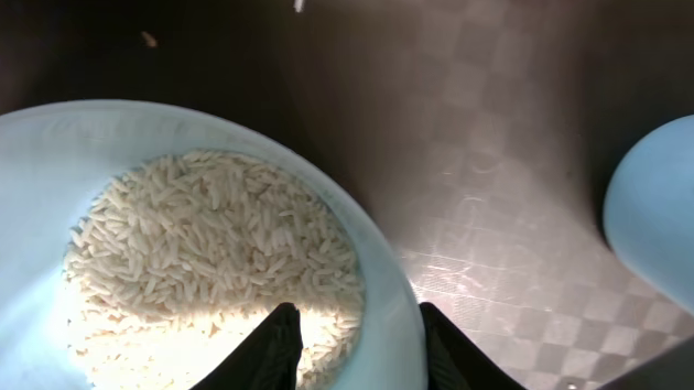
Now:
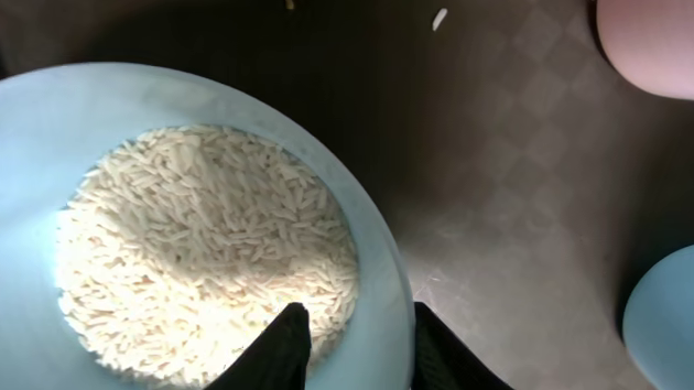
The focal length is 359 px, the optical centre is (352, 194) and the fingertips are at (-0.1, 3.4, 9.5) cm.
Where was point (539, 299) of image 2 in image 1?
[514, 238]
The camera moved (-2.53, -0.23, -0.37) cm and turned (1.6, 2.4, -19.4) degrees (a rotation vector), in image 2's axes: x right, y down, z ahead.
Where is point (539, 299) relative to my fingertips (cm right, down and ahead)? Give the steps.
Match in image 1: (514, 238)
Lens distortion: small
Corrected for the turn = (514, 238) rotated by (-1.6, -2.4, 19.4) degrees = (472, 296)
Shift in x = 472 − 539 = -67 px
Pixels from centre = 472 − 352 = 120 px
Depth = (focal length × move right − pixels from centre × move ahead) ÷ shift = (359 × (-2.53) − 120 × (-0.37)) ÷ (-67) = (-908.27 − (-44.4)) ÷ (-67) = -863.87 ÷ (-67) = 12.9 cm
Right of the camera = (x − centre x) × depth ÷ focal length = (539 − 352) × 12.9 ÷ 359 = 6.7 cm
Down from the camera = (y − centre y) × depth ÷ focal length = (299 − 194) × 12.9 ÷ 359 = 3.8 cm
From the fingertips = (right, down, depth) − fingertips = (6.7, 3.8, 12.9) − (-0.1, 3.4, 9.5) = (6.8, 0.4, 3.4) cm
Between the fingers? no
